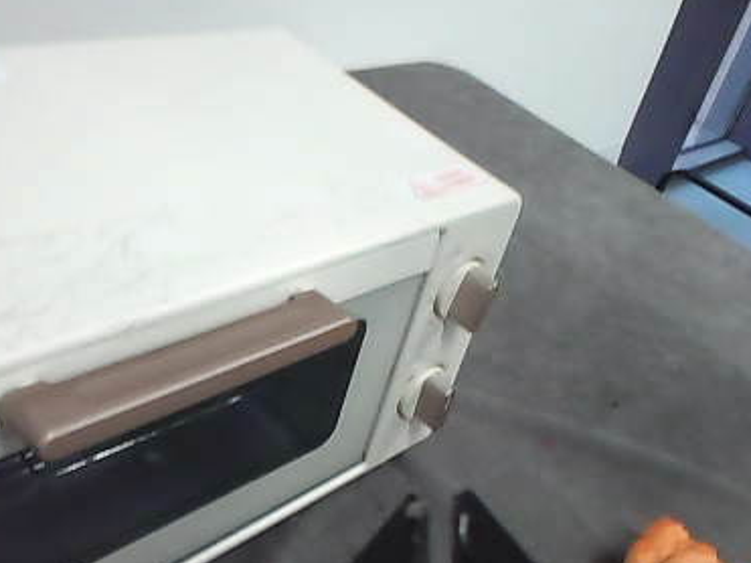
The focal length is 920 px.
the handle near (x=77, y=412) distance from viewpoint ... 12 inches
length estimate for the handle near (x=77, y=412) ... 5 inches
